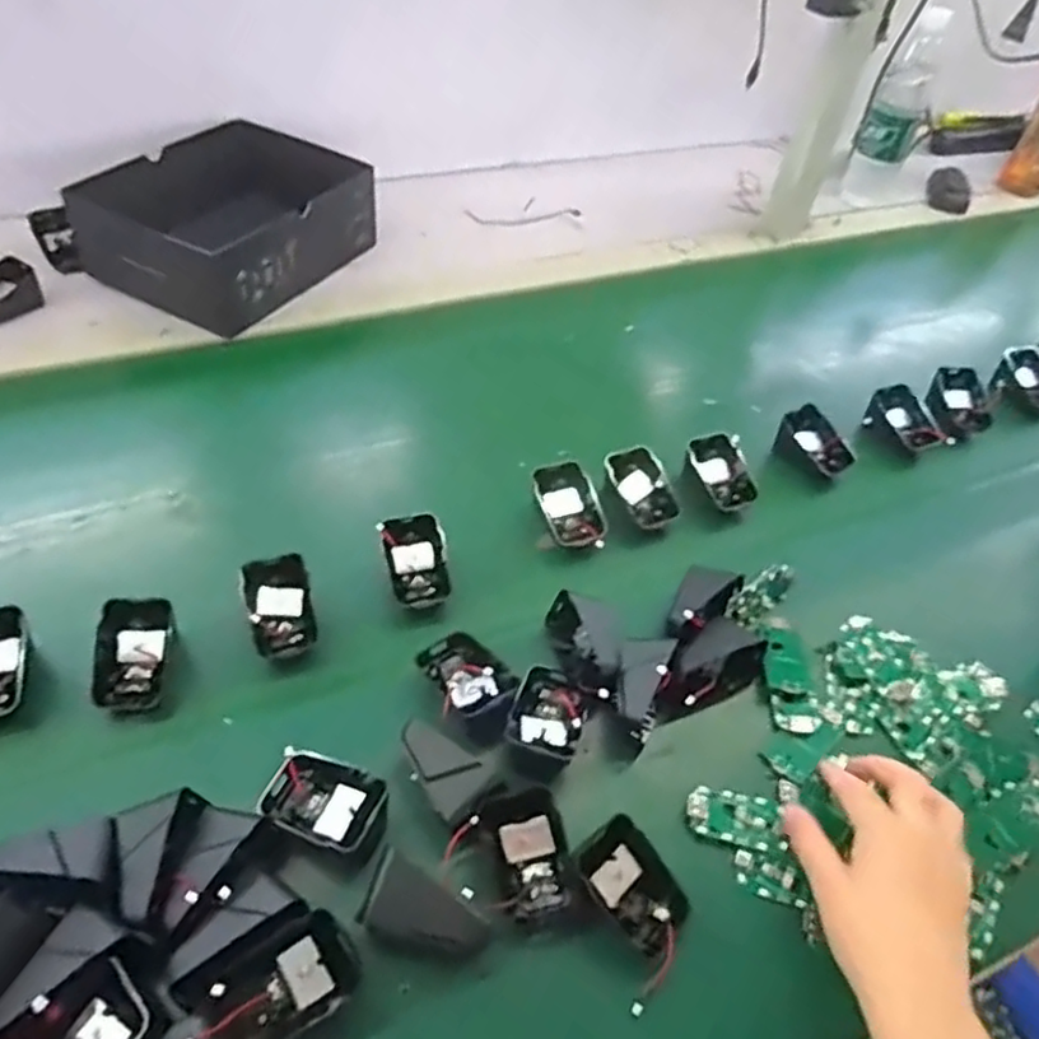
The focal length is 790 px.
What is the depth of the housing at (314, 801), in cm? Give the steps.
Endpoints: (273, 774), (375, 827)
True size ≈ 6.5 cm
Apparent size = sqrt((375 - 273)^2 + (827 - 774)^2) = 115 px
Depth = focal length * true size / apparent size = 790 * 6.5 / 115 = 44.7 cm
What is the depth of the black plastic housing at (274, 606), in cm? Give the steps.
Endpoints: (269, 558), (291, 659)
True size ≈ 6.9 cm
Apparent size = sqrt((291 - 269)^2 + (659 - 558)^2) = 103 px
Depth = focal length * true size / apparent size = 790 * 6.9 / 103 = 52.9 cm
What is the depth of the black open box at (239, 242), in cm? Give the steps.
Endpoints: (91, 277), (371, 167)
True size ≈ 30.9 cm
Apparent size = sqrt((371 - 91)^2 + (277 - 167)^2) = 301 px
Depth = focal length * true size / apparent size = 790 * 30.9 / 301 = 81.1 cm
